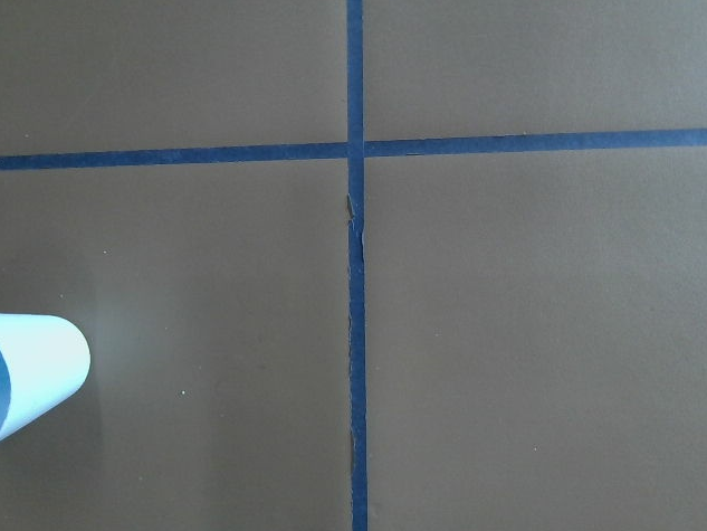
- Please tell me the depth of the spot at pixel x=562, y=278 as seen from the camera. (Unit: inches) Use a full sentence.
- The distance between the lens and the spot at pixel x=562, y=278 is 12.6 inches.
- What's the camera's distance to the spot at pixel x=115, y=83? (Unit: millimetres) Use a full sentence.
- From the lens, the spot at pixel x=115, y=83 is about 346 millimetres away.
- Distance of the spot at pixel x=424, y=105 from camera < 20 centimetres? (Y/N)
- N.
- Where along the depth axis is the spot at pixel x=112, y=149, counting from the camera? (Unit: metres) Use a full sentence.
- From the lens, the spot at pixel x=112, y=149 is about 0.347 metres away.
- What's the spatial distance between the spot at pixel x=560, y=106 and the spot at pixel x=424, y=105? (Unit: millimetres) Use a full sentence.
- The spot at pixel x=424, y=105 lies at a distance from the spot at pixel x=560, y=106 of about 83 millimetres.
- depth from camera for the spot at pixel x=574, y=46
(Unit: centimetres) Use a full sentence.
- From where the picture was taken, the spot at pixel x=574, y=46 is about 31.8 centimetres away.
